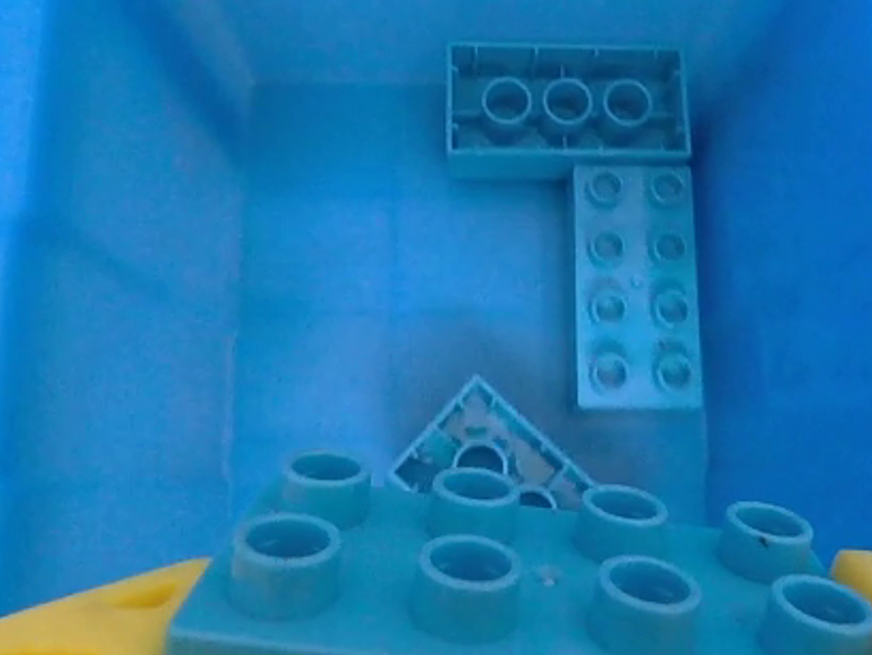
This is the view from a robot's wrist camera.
Sliding the studs-up brick seen at [638, 289] straight sideways out of the frame, which way is the longer trip, right or left?
A: right B: left

B

Say someone nudges the studs-up brick seen at [638, 289] straight away from the middle of the picture. Would it slide left or right?
A: right B: left

A

